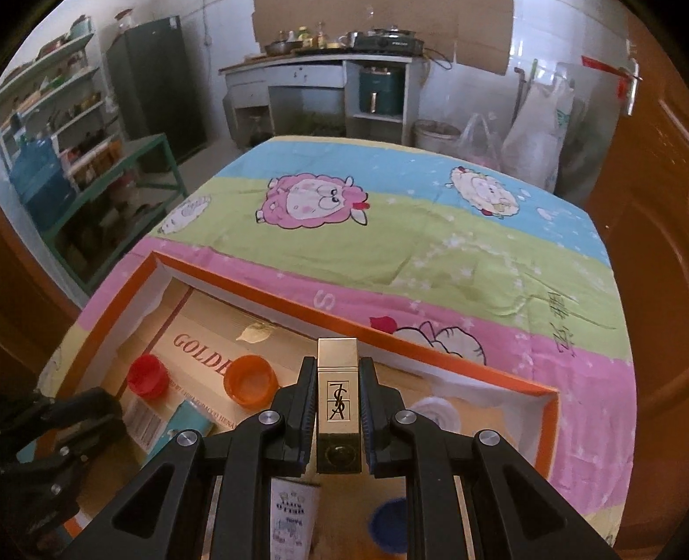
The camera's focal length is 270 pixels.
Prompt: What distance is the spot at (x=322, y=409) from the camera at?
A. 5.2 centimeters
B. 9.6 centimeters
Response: B.

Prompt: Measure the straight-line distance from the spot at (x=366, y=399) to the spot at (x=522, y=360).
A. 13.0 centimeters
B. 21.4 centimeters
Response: A.

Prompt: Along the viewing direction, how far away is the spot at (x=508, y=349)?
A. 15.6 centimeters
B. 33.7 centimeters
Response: A.

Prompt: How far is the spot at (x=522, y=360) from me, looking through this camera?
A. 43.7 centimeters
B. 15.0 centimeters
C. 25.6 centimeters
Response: B.

